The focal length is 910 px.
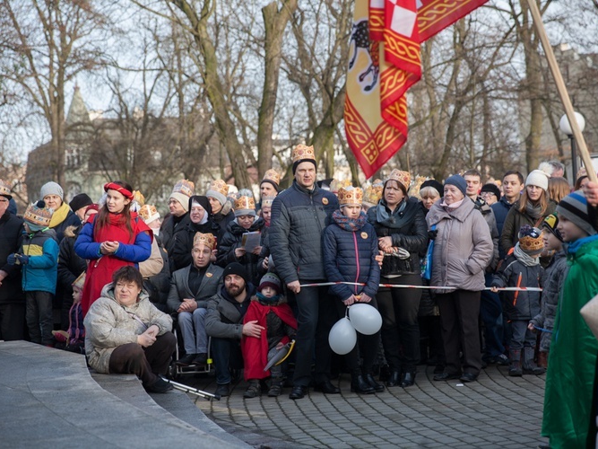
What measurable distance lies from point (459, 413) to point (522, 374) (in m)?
2.09

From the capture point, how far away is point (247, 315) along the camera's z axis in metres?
9.60

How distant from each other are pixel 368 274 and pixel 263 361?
1.41m

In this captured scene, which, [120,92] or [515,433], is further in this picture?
[120,92]

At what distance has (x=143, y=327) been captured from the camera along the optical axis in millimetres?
8586

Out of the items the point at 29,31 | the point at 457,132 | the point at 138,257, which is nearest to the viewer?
the point at 138,257

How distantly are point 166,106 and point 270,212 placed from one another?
90.1ft

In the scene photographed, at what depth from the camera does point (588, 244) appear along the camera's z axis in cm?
577

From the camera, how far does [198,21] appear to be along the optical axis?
72.6 ft

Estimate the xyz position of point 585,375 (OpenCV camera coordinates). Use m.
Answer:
(1.78, 0.94, 5.65)

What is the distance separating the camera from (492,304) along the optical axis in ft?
34.8

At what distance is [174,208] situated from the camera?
39.9 ft

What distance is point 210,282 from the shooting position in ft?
34.1

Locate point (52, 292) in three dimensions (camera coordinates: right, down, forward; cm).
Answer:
(-295, 81, 1094)

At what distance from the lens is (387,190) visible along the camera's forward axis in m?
9.88

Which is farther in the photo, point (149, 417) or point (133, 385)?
point (133, 385)

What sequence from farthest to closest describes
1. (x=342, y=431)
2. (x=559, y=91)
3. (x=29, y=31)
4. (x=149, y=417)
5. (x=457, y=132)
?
1. (x=457, y=132)
2. (x=29, y=31)
3. (x=342, y=431)
4. (x=149, y=417)
5. (x=559, y=91)

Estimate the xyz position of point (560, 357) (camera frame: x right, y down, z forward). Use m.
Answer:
(1.69, 0.86, 5.85)

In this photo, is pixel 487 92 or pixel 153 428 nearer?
pixel 153 428

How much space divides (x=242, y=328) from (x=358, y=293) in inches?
49.4

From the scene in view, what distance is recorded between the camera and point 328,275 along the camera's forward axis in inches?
366

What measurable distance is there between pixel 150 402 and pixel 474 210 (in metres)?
4.57

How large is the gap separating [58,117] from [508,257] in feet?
83.0
